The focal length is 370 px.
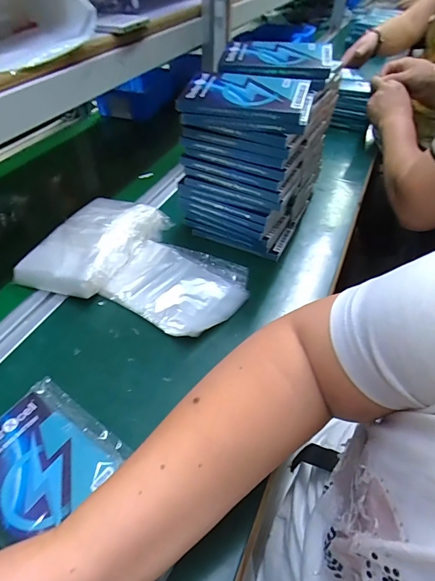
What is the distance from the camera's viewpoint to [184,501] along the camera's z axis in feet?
0.655

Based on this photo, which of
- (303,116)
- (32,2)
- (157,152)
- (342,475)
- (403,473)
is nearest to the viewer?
(403,473)

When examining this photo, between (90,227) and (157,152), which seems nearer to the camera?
(90,227)

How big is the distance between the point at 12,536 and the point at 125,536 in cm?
13.8

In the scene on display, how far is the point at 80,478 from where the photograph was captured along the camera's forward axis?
286 mm

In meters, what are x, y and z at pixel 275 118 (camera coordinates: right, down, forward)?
(0.059, -0.176, 0.375)

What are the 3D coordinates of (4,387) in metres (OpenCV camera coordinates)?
(-0.215, 0.098, 0.371)

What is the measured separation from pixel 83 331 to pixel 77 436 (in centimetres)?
14.1

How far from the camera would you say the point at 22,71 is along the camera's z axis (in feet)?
1.142

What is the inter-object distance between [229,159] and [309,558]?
1.306 feet

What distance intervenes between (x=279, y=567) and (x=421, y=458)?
0.772 ft

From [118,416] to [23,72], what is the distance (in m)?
0.340

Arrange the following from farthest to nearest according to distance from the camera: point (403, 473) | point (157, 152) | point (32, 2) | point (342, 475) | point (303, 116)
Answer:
1. point (157, 152)
2. point (32, 2)
3. point (303, 116)
4. point (342, 475)
5. point (403, 473)

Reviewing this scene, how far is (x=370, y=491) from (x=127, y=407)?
226 millimetres

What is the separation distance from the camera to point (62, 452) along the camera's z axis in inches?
11.73

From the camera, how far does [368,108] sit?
75.4 cm

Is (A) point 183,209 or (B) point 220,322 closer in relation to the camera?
(B) point 220,322

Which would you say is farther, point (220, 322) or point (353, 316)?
point (220, 322)

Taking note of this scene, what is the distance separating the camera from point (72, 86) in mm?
400

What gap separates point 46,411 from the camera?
0.320m

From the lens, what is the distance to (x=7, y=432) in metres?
0.308

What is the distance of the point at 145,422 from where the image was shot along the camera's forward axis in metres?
0.346

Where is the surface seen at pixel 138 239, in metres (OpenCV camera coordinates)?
(-0.105, -0.068, 0.490)
